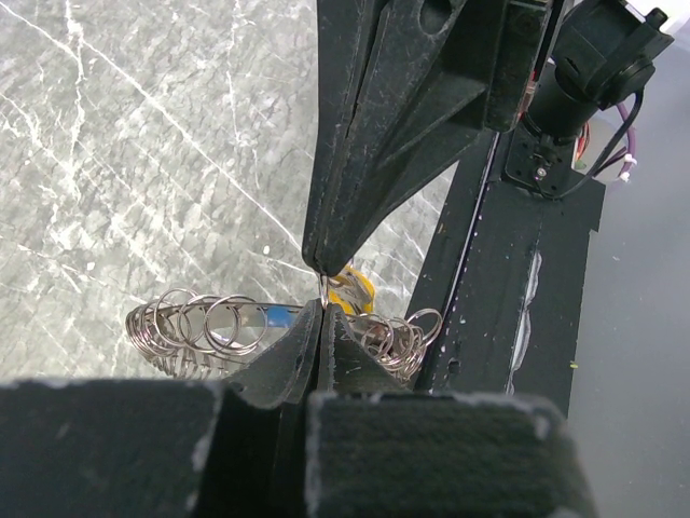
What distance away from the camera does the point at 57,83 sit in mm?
409

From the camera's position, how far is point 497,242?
408mm

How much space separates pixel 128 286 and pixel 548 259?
378 mm

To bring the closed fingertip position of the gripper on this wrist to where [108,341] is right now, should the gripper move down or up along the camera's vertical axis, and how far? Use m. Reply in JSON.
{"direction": "down", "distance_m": 0.043}

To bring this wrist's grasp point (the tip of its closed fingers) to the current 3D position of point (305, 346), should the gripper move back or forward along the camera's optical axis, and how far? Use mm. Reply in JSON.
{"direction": "back", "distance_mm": 48}

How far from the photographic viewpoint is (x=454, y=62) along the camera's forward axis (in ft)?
0.428

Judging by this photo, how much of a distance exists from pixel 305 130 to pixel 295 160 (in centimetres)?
4.0

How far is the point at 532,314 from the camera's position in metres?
0.380

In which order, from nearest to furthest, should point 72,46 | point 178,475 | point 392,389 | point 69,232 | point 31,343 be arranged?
point 178,475 < point 392,389 < point 31,343 < point 69,232 < point 72,46

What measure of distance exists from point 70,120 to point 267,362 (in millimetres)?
418

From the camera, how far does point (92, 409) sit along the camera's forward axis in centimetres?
3.3

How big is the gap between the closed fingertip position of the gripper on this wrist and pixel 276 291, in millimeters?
214

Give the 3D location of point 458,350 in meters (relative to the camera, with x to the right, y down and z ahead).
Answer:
(0.098, 0.075, 0.359)

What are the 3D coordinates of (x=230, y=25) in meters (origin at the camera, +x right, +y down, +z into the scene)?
(-0.129, -0.269, 0.477)

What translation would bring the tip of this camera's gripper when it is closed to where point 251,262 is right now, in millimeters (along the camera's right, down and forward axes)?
(-73, -17, 215)

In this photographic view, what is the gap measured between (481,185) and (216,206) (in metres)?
0.266

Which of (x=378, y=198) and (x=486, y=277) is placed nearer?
(x=378, y=198)

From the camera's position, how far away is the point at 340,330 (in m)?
0.115

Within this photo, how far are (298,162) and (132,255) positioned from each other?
0.567 ft

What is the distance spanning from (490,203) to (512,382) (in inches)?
6.97

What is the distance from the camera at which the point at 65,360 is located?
1.018 feet

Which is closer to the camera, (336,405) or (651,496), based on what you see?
(336,405)

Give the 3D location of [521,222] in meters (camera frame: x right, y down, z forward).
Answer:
(0.178, -0.039, 0.420)

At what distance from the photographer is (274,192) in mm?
396

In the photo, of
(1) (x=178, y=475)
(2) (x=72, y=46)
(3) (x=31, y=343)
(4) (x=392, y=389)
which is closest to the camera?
(1) (x=178, y=475)

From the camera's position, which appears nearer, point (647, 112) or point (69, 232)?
point (69, 232)

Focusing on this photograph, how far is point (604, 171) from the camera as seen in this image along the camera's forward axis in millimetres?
465
